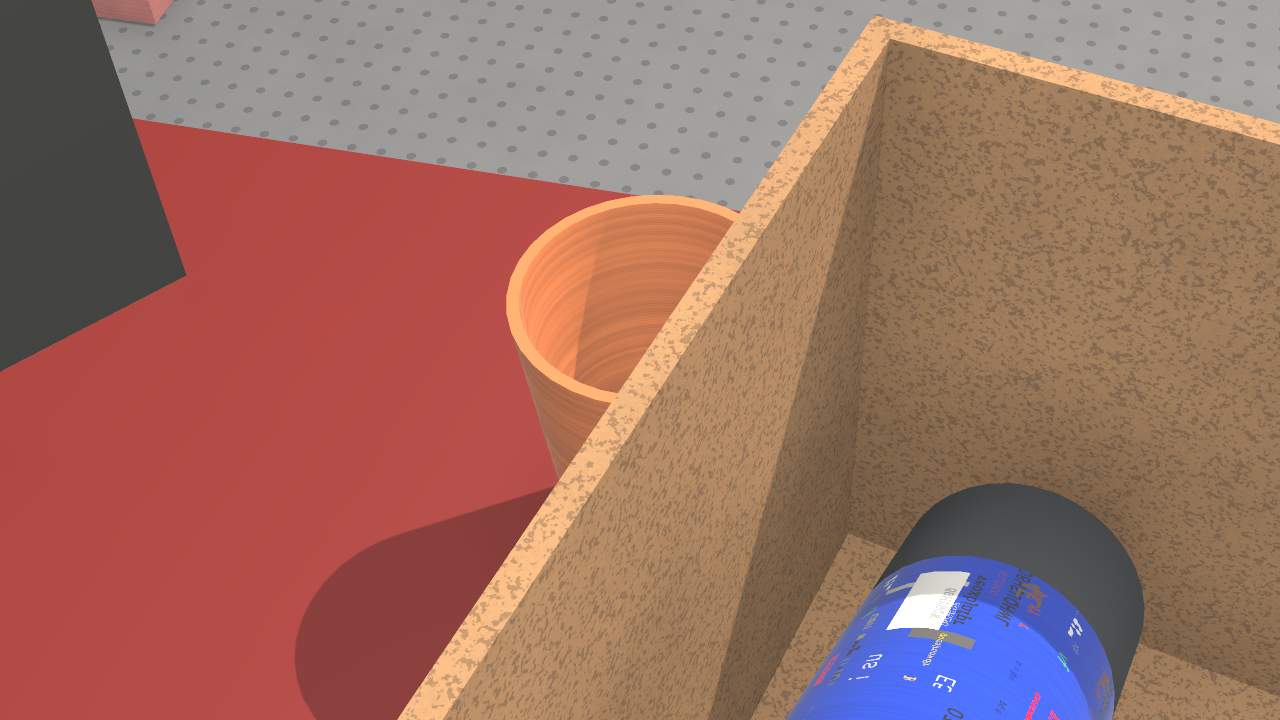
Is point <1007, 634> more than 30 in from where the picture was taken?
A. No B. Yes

A. No

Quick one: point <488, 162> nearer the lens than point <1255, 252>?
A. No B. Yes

A. No

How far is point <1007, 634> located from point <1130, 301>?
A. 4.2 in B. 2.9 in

B. 2.9 in

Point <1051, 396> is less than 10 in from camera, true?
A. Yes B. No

B. No

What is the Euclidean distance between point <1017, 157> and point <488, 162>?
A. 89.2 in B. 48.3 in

B. 48.3 in

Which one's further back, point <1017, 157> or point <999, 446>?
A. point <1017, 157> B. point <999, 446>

B. point <999, 446>

